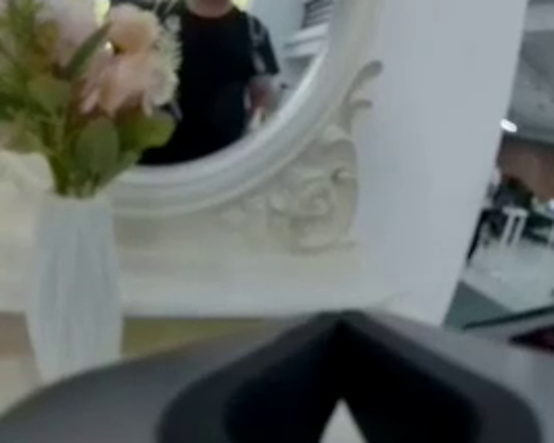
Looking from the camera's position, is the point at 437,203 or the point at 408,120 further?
the point at 437,203

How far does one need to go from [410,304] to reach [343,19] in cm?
66.2

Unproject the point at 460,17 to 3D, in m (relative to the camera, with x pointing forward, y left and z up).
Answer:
(0.489, -0.375, 0.416)

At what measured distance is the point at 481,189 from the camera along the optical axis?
718 mm

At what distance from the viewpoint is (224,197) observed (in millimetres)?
401

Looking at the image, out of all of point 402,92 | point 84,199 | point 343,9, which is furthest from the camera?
point 402,92

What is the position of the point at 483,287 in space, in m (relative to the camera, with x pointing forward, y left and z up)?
(2.857, -2.091, -0.767)

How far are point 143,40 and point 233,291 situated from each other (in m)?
0.276

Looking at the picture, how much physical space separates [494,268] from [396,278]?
361.7 centimetres

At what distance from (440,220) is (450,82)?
0.321 meters

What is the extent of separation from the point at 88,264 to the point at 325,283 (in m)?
0.298

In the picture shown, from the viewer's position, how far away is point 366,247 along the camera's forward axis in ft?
1.983

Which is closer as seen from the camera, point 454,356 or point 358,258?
point 454,356

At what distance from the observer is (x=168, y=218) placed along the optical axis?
0.396m

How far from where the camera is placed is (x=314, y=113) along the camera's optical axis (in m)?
0.399

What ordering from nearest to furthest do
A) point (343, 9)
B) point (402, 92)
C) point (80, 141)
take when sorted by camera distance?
1. point (80, 141)
2. point (343, 9)
3. point (402, 92)

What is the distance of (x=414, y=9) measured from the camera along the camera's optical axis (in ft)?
1.459

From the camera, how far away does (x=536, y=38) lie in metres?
1.893

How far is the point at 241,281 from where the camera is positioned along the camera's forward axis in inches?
15.62

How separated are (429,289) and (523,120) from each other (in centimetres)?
480.1

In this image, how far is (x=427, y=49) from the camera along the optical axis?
48.7 cm

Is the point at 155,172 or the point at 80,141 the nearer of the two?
the point at 80,141

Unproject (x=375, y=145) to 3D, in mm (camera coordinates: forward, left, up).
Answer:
(523, -172, 133)
